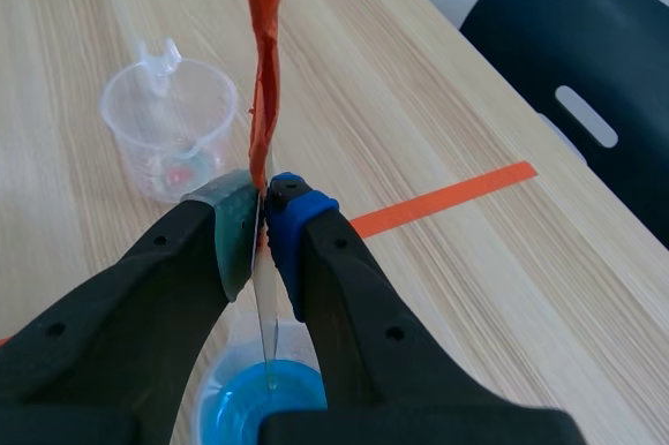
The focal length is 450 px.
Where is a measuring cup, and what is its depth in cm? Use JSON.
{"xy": [167, 107], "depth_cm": 42.6}
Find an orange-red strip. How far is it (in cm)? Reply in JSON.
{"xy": [400, 213], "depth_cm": 39.4}
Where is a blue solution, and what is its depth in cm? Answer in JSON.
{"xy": [232, 419], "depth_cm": 26.6}
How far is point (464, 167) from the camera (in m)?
0.436
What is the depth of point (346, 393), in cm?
7.1
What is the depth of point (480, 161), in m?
0.444
